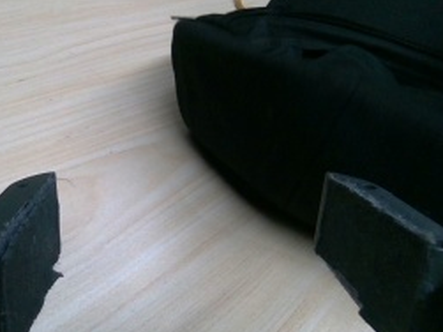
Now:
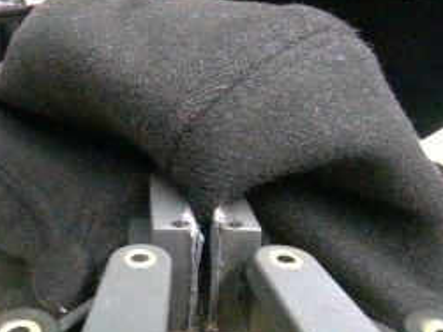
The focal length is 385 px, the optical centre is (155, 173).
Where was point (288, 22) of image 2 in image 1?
out of view
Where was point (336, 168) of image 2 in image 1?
moved
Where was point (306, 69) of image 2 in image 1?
out of view
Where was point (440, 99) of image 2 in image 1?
out of view
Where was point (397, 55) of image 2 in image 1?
out of view
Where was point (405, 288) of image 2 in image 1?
out of view
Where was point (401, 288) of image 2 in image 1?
out of view
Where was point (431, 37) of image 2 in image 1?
out of view
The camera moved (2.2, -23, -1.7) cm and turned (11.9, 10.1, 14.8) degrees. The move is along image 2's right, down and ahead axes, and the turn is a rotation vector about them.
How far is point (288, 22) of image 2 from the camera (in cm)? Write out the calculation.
In image 1: out of view, so can't triangulate
Depth by eye ≈ 9.0 cm
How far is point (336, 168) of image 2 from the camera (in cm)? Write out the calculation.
In image 1: it moved, so can't triangulate
Depth by eye ≈ 8.7 cm
